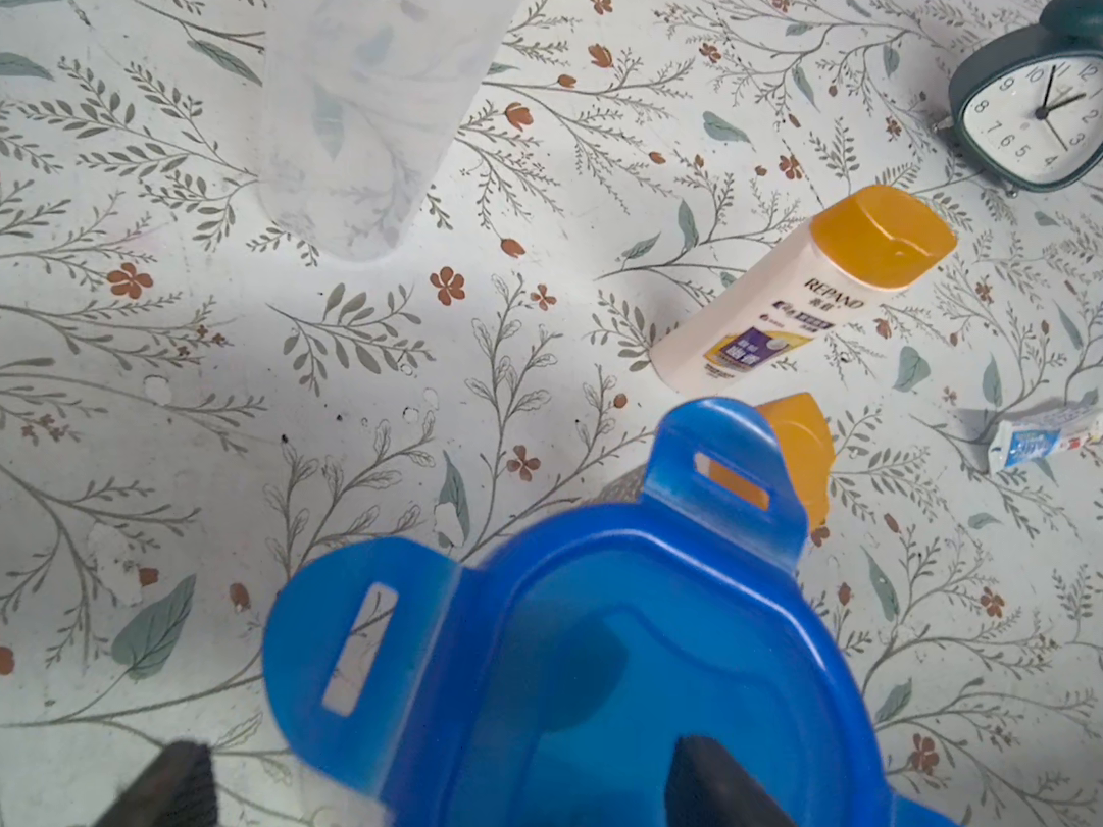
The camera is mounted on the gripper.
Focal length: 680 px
the white bottle located at (875,239) long side: 4.5 inches
true width of the white bottle located at (875,239): 1.3 inches
the blue lid located at (549,685) distance from lens: 4.0 inches
the white bottle located at (875,239) range from camera: 8.5 inches
